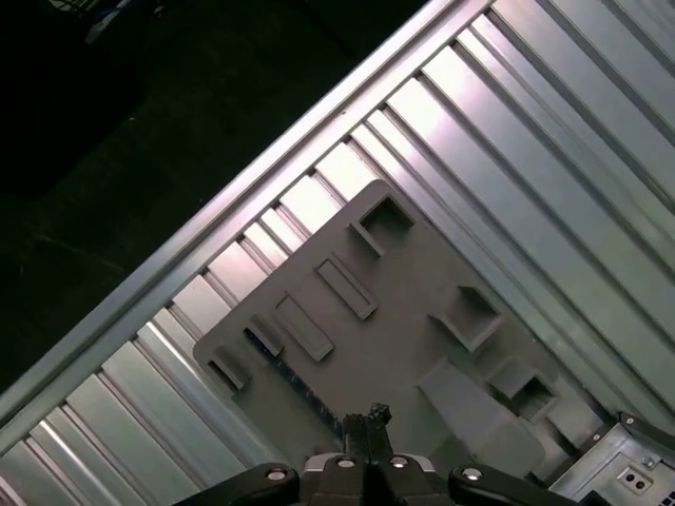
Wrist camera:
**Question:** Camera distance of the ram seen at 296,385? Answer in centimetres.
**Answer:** That's 31.3 centimetres.

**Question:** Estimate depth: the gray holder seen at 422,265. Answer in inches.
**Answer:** It's roughly 13.2 inches from the lens.

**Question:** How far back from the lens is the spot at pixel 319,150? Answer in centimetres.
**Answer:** Close to 34.3 centimetres.

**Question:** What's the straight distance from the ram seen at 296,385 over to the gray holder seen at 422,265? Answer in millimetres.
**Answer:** Estimated: 135 millimetres.

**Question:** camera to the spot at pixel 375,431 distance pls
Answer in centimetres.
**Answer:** Somewhere near 14.6 centimetres.

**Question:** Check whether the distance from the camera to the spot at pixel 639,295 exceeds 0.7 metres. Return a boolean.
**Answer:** False

